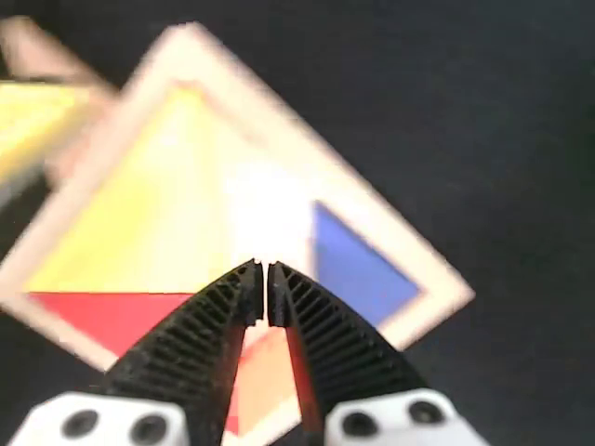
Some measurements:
(1) Distance of the tray located at (409, 255) from the lens (inches)? Return JSON.
Solution: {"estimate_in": 6.0}
(2) depth of the surface at (367, 300)
Measure in inches. Return JSON.
Solution: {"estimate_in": 6.3}
(3) distance from camera to the surface at (361, 280) (inches)? Return JSON.
Solution: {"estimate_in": 6.1}
(4) Can you tell how far the surface at (558, 54) is from the camera (inches)? Return JSON.
Solution: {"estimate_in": 5.0}
(5) How far off is the tray located at (409, 255) from the surface at (32, 61) (inches)? Return JSON.
Solution: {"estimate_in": 5.4}
